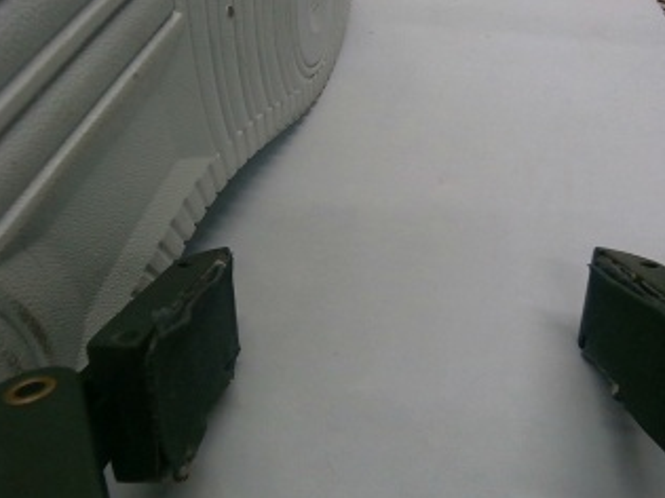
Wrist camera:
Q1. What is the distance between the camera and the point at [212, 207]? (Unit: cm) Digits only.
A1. 13.3

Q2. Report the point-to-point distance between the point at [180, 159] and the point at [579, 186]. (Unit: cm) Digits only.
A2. 10.8

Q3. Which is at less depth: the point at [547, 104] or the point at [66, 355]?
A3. point at [66, 355]

